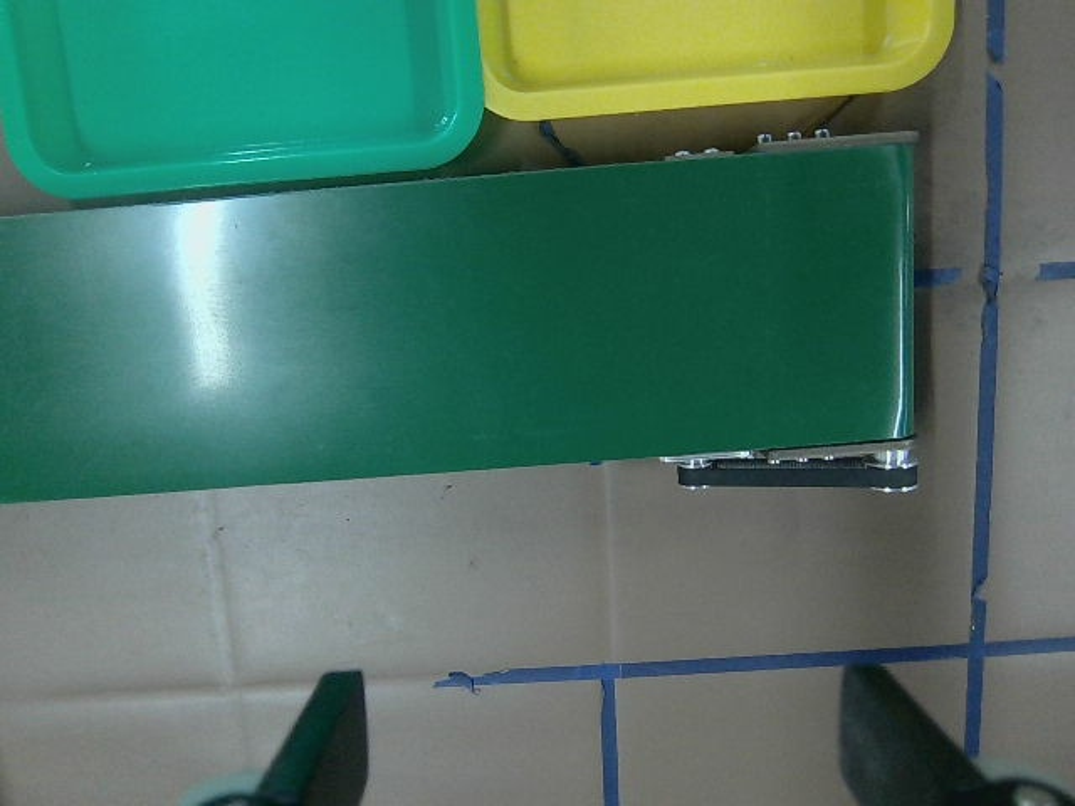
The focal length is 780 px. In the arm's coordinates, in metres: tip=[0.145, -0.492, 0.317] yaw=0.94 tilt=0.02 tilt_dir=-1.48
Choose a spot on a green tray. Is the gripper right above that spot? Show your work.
Green tray: pixel (131, 96)
Going straight down, the gripper lands at: (574, 462)
Offset right in the picture ≈ -0.249 m
Offset up in the picture ≈ 0.207 m
Picture right, in the arm's axes = (cos(yaw), sin(yaw)) = (cos(0.94), sin(0.94)) = (0.590, 0.808)
Picture up, in the arm's axes = (-sin(yaw), cos(yaw)) = (-0.808, 0.590)
Move = offset right × picture right + offset up × picture up = -0.249 × (0.590, 0.808) + 0.207 × (-0.808, 0.590) = (-0.314, -0.079) m
New position = tip + move = (0.145, -0.492) + (-0.314, -0.079) = (-0.169, -0.571) m
Length of the move = √((-0.314)² + (-0.079)²) = 0.324 m
Lined up (within 0.02 m)? 0.324 ≥ 0.02, so no
